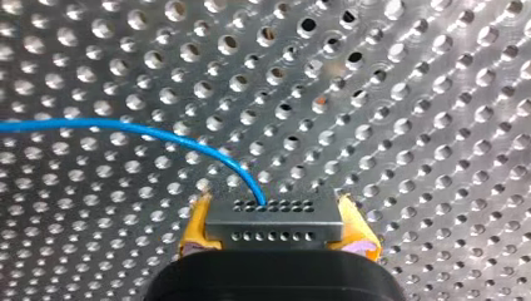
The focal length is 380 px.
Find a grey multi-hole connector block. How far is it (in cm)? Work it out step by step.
Pixel: (297, 222)
Opposite edges: (205, 223), (340, 218)
Span in pixels = √((340 − 205)² + (223 − 218)²) = 135 px
Actual span ≈ 4.1 cm
Distance = focal length × actual span ÷ span in pixels = 380 × 4.1 ÷ 135 = 11.5 cm
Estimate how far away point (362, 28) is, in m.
0.18
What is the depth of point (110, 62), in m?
0.20
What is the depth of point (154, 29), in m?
0.19
